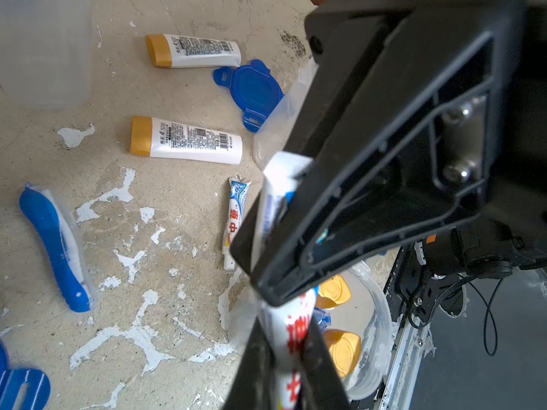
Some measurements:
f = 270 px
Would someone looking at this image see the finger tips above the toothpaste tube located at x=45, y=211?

Nope

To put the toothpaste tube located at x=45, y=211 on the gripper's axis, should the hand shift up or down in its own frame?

Down

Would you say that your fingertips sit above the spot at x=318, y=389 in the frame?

Yep

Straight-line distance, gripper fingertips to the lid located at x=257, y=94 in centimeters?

35.2 cm

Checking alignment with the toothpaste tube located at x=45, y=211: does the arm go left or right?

Left

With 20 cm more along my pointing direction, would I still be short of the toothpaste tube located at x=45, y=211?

Nope

